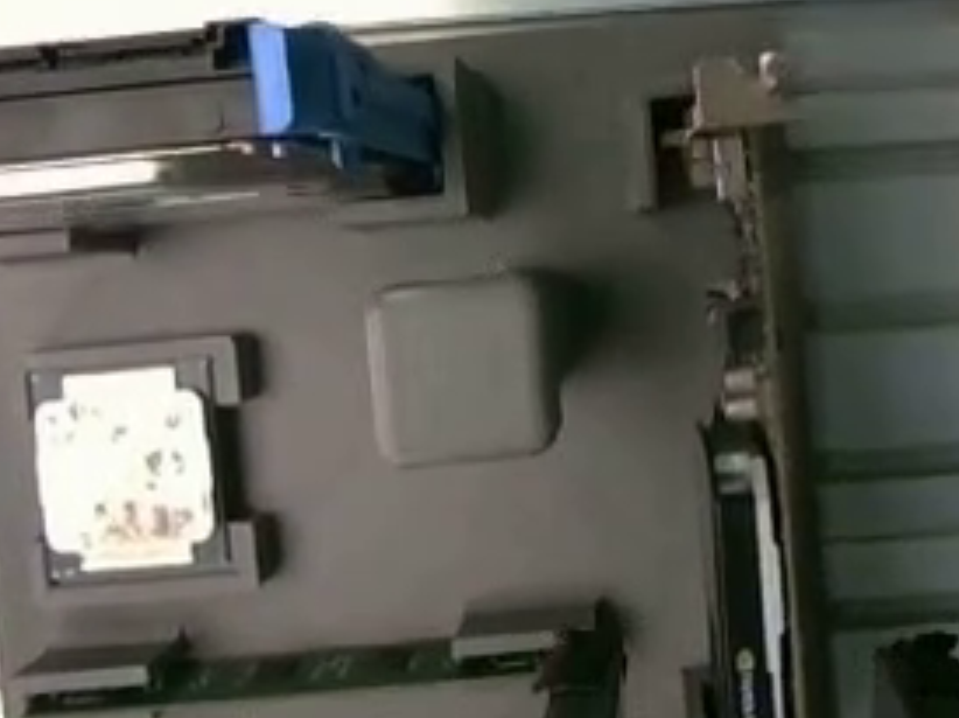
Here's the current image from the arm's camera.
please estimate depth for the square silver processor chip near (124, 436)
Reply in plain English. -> Relative to the camera, the square silver processor chip near (124, 436) sits at a depth of 0.34 m.
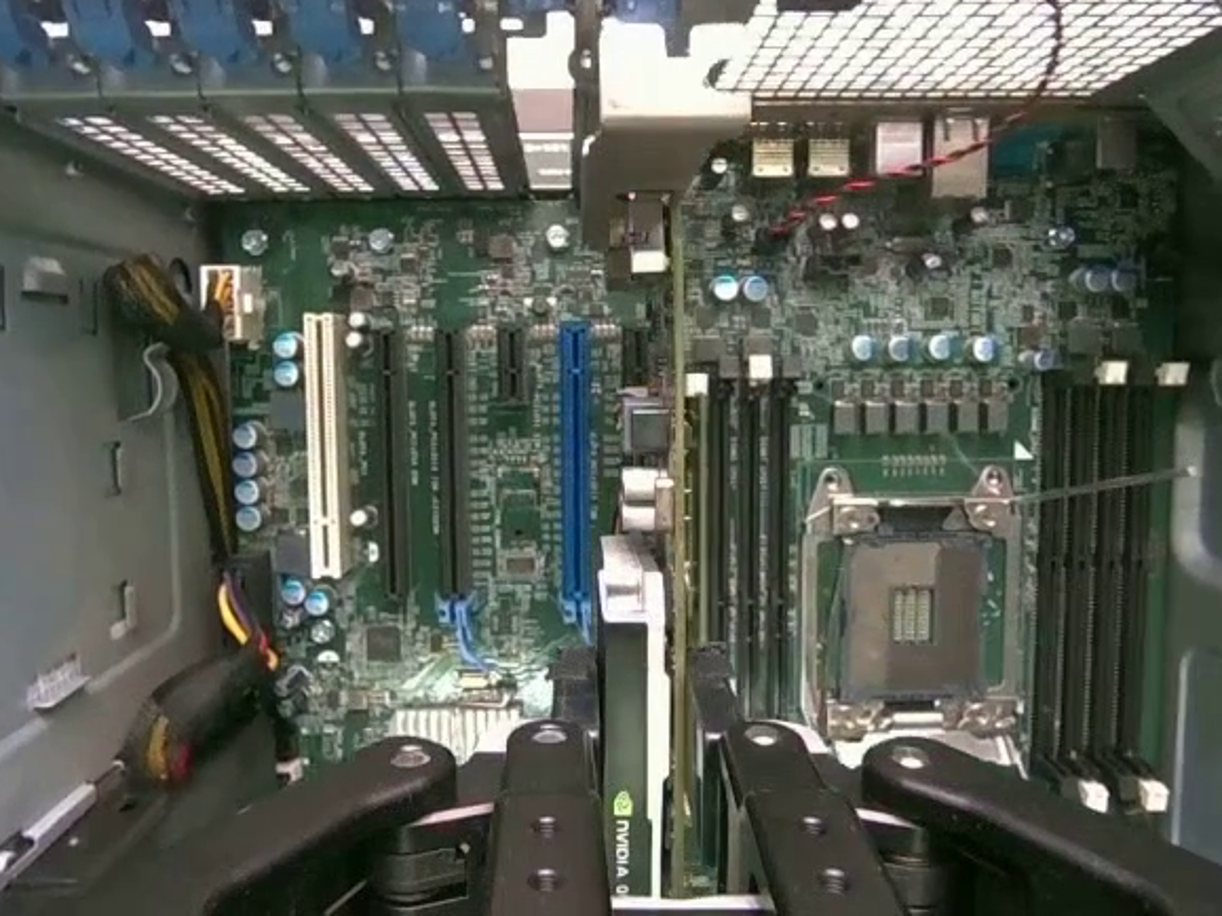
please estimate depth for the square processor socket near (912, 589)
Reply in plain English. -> Relative to the camera, the square processor socket near (912, 589) sits at a depth of 0.29 m.
